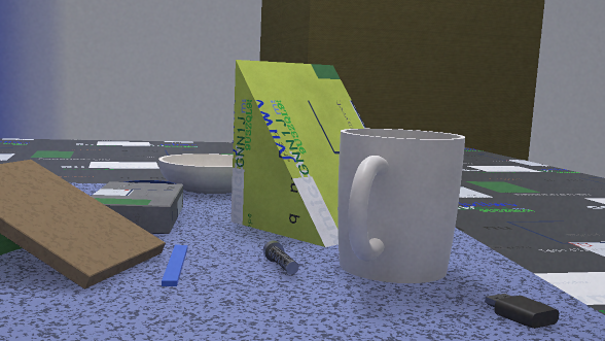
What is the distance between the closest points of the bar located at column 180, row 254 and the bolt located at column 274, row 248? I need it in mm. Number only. 48
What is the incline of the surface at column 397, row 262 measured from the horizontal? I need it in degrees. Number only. 85
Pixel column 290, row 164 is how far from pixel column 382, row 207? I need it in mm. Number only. 120
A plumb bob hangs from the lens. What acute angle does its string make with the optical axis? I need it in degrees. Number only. 82
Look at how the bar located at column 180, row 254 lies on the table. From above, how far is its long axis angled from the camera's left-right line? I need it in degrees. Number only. 85
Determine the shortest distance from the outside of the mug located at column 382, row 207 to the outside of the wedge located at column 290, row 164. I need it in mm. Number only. 26
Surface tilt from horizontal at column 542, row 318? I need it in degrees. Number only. 90
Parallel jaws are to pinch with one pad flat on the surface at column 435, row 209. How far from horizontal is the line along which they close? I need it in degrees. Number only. 2
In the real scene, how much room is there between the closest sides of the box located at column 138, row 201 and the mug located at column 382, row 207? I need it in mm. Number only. 126
